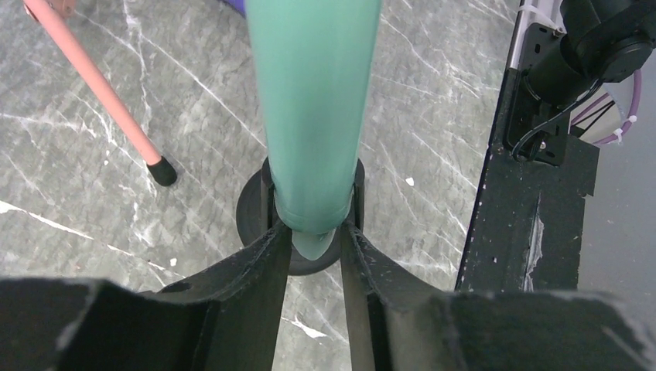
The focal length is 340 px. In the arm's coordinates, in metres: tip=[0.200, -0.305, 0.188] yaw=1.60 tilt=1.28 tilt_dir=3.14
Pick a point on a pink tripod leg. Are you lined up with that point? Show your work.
Pink tripod leg: pixel (162, 171)
Going straight down, the gripper lands at: (313, 226)
Error right in the image ≈ -0.133 m
Error up in the image ≈ 0.087 m
Image right, in the arm's axes = (cos(yaw), sin(yaw)) = (cos(1.60), sin(1.60)) = (-0.029, 1.000)
Image up, in the arm's axes = (-sin(yaw), cos(yaw)) = (-1.000, -0.029)
Move = error right × image right + error up × image up = -0.133 × (-0.029, 1.000) + 0.087 × (-1.000, -0.029) = (-0.083, -0.136) m
New position = tip + move = (0.200, -0.305) + (-0.083, -0.136) = (0.117, -0.441) m
Distance to move = √((-0.083)² + (-0.136)²) = 0.159 m
Lined up (within 0.02 m)? 0.159 ≥ 0.02, so no
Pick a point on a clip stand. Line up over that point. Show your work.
Clip stand: pixel (251, 201)
Going straight down, the gripper lands at: (313, 226)
Error right in the image ≈ -0.050 m
Error up in the image ≈ 0.066 m
Image right, in the arm's axes = (cos(yaw), sin(yaw)) = (cos(1.60), sin(1.60)) = (-0.029, 1.000)
Image up, in the arm's axes = (-sin(yaw), cos(yaw)) = (-1.000, -0.029)
Move = error right × image right + error up × image up = -0.050 × (-0.029, 1.000) + 0.066 × (-1.000, -0.029) = (-0.065, -0.052) m
New position = tip + move = (0.200, -0.305) + (-0.065, -0.052) = (0.135, -0.357) m
Distance to move = √((-0.065)² + (-0.052)²) = 0.083 m
Lined up before moving (within 0.02 m)? 0.083 ≥ 0.02, so no
